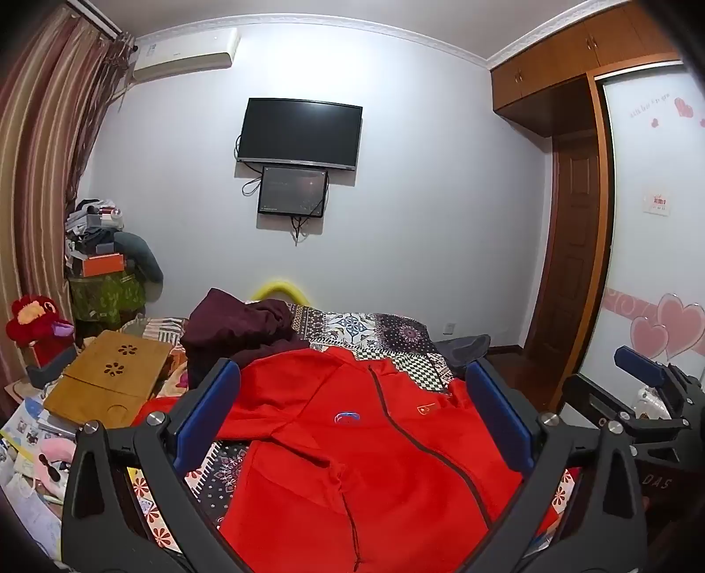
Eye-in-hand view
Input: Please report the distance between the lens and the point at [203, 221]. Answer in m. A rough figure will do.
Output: 1.4
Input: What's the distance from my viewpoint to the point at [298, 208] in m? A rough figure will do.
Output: 1.5
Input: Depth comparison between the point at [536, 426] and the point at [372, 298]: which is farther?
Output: point at [372, 298]
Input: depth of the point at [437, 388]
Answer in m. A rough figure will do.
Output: 0.7
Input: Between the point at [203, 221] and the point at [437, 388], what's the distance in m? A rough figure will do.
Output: 1.5
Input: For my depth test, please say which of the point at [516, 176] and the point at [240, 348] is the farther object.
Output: point at [516, 176]
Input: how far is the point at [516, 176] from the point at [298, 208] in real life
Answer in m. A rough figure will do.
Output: 1.7
